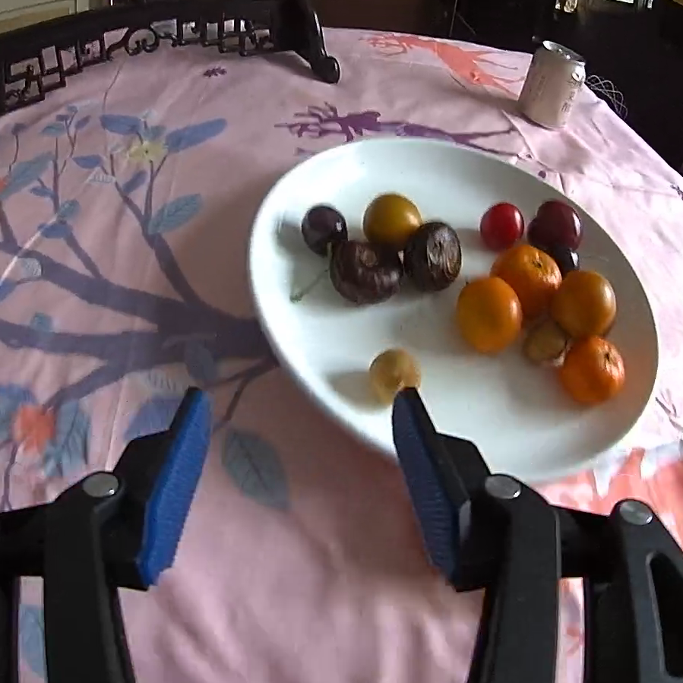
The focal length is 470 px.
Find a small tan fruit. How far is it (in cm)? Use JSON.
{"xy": [393, 375], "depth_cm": 21.0}
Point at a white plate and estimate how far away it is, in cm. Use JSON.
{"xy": [490, 419], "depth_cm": 21.5}
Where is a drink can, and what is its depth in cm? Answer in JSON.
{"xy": [552, 85], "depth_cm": 42.3}
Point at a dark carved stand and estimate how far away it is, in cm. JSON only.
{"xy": [147, 32], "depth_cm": 42.1}
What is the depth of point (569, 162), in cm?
39.5
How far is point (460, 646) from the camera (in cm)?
14.4
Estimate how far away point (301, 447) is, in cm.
20.7
